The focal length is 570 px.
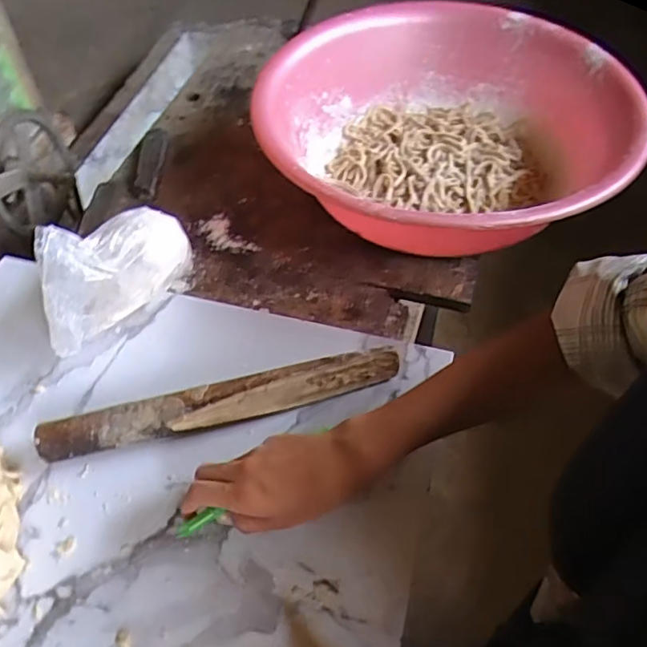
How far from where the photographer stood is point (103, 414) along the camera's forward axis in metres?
0.48

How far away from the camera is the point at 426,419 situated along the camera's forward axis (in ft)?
1.35

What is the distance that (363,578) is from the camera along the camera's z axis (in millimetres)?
428

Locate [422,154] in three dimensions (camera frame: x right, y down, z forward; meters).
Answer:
(0.122, -0.209, 0.699)

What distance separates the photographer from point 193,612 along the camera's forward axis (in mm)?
417

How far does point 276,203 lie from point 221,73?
1.015 ft

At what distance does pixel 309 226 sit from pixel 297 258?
44mm

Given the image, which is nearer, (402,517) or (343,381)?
(402,517)

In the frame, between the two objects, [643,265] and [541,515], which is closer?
[643,265]

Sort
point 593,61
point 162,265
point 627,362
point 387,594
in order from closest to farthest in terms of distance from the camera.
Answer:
1. point 627,362
2. point 387,594
3. point 162,265
4. point 593,61

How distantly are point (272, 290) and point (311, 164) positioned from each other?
0.18 metres

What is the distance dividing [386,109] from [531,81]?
190mm

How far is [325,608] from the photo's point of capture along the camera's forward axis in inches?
16.42

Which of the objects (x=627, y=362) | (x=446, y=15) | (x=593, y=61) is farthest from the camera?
(x=446, y=15)

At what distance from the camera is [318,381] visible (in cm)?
49.8

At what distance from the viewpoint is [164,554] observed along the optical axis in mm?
443

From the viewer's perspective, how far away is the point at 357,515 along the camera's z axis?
449 mm

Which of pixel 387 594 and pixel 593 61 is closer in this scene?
pixel 387 594

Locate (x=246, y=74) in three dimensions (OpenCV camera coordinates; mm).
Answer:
(-118, -382, 876)

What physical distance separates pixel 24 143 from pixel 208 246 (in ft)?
1.54

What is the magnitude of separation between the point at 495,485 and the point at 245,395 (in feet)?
3.18

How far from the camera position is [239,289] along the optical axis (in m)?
0.61

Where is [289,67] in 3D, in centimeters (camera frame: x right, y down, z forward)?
(-4.0, -30.4, 67.8)
